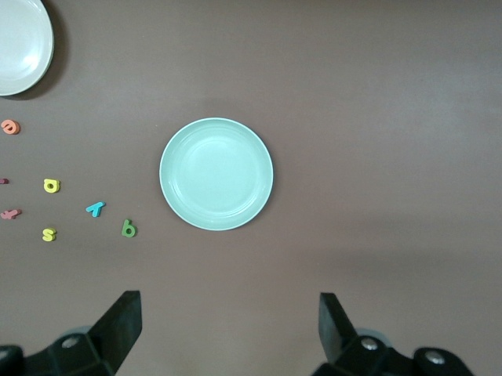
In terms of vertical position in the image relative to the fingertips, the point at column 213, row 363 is further down.
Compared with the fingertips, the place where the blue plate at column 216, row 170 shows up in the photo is higher.
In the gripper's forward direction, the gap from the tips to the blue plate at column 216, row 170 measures 0.392 m.
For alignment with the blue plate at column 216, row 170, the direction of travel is left.
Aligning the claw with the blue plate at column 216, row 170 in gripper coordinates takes 0.050 m to the left and 0.049 m up.
